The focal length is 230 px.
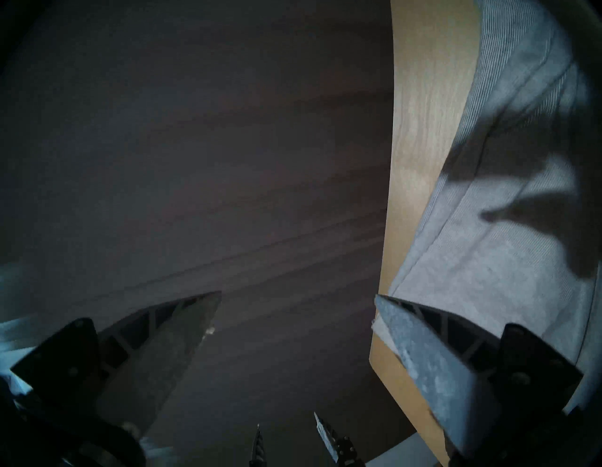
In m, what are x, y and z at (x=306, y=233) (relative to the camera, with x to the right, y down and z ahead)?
(0.013, 0.003, 0.327)

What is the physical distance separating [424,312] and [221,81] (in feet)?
0.840

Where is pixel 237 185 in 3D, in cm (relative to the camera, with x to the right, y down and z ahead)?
(-7.1, -5.5, 26.8)

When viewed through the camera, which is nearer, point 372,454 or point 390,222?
point 390,222

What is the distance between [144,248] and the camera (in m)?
0.272

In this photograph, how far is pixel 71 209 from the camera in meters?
0.224

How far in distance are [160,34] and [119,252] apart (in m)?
0.251

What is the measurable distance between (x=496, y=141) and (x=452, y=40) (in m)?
0.093

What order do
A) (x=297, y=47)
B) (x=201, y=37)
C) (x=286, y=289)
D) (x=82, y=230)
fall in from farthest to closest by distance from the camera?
(x=286, y=289), (x=82, y=230), (x=297, y=47), (x=201, y=37)

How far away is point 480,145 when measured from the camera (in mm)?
143

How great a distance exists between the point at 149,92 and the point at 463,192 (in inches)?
11.86

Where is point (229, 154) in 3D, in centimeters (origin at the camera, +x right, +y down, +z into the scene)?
(-7.6, -8.6, 24.9)

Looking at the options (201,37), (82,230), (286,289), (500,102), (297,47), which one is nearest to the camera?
(500,102)

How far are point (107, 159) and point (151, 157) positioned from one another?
0.049m

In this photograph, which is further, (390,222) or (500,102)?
(390,222)

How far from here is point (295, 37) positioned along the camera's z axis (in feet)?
0.686

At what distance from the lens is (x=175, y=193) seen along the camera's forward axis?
0.827 ft

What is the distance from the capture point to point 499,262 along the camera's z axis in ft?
0.521

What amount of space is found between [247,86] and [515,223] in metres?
0.264

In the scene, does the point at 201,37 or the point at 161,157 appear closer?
the point at 201,37

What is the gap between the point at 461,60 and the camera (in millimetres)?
147

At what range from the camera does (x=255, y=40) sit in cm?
20.2

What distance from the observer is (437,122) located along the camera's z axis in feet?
0.631
